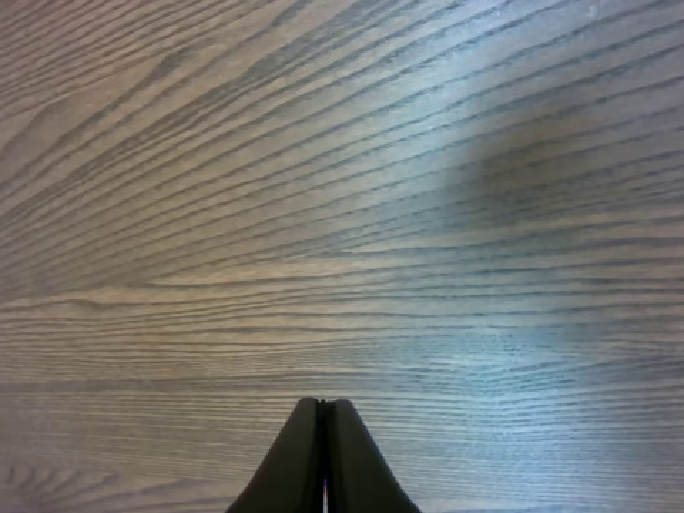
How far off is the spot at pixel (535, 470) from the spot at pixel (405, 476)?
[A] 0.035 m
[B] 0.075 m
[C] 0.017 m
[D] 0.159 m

[B] 0.075 m

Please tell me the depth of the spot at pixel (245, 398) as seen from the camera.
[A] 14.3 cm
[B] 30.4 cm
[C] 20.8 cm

[B] 30.4 cm

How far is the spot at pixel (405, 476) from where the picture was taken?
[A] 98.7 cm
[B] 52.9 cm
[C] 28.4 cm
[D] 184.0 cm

[C] 28.4 cm

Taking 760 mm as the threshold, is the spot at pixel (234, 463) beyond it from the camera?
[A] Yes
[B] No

[B] No

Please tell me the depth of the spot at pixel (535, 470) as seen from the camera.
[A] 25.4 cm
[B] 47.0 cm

[A] 25.4 cm

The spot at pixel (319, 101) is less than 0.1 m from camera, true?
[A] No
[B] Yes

[A] No

